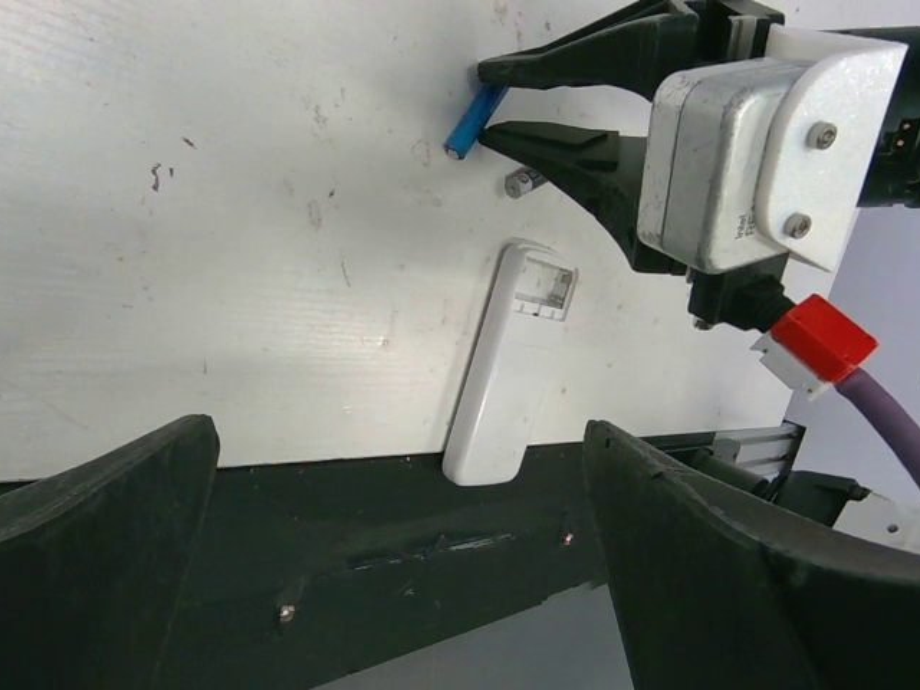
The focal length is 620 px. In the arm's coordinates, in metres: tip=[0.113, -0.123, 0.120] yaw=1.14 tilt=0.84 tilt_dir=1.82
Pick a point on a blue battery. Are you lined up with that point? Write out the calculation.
Blue battery: pixel (490, 94)
Going straight down, the gripper lands at: (203, 307)
Offset right in the picture ≈ 0.140 m
Offset up in the picture ≈ 0.073 m
Picture right, in the arm's axes = (cos(yaw), sin(yaw)) = (cos(1.14), sin(1.14)) = (0.418, 0.909)
Picture up, in the arm's axes = (-sin(yaw), cos(yaw)) = (-0.909, 0.418)
Move = offset right × picture right + offset up × picture up = 0.140 × (0.418, 0.909) + 0.073 × (-0.909, 0.418) = (-0.008, 0.158) m
New position = tip + move = (0.113, -0.123) + (-0.008, 0.158) = (0.105, 0.035) m
Length of the move = √((-0.008)² + 0.158²) = 0.158 m
Lined up (within 0.02 m)? 0.158 ≥ 0.02, so no
